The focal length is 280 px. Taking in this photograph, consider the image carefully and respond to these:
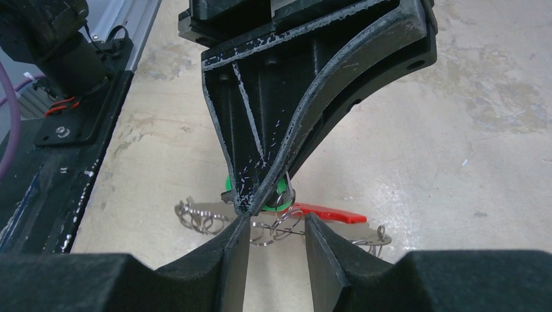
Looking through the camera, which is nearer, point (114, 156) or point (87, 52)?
point (114, 156)

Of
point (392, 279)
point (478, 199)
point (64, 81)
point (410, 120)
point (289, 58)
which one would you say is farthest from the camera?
point (64, 81)

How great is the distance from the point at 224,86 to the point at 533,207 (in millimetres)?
276

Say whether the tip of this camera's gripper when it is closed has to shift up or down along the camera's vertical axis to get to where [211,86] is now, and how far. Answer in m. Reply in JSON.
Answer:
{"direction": "up", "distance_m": 0.073}

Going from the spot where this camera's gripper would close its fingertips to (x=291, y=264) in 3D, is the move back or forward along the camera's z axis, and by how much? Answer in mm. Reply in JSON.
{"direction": "forward", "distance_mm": 88}

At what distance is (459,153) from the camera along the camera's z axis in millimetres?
277

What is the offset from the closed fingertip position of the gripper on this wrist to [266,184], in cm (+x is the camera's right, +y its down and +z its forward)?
(-0.5, -2.3, -0.7)

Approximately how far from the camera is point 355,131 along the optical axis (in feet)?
1.00

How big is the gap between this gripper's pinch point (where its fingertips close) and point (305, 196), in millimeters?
124

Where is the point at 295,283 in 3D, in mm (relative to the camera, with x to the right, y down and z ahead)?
(12, 99, 225)

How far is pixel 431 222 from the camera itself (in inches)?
9.53

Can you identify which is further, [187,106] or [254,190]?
[187,106]

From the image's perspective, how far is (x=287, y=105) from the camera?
13.0cm

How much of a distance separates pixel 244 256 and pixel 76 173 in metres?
0.28

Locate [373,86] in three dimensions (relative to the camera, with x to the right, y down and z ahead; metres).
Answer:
(0.043, -0.034, 0.132)

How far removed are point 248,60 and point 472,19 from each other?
1.376 ft

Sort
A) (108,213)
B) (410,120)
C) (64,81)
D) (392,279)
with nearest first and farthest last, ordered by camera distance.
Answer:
(392,279) < (108,213) < (410,120) < (64,81)

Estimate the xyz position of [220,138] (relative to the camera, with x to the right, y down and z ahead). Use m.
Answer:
(-0.031, -0.011, 0.148)

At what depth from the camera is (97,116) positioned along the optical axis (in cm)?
34.2

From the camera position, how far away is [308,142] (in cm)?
14.0

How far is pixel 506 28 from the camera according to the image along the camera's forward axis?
1.233 feet

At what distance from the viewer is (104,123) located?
34.5cm

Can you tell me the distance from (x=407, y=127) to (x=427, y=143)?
0.087 ft

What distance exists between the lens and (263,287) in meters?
0.23

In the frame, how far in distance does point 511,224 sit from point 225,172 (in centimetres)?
26.0

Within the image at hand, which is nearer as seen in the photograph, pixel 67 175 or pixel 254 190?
pixel 254 190

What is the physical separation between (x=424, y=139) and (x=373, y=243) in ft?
0.42
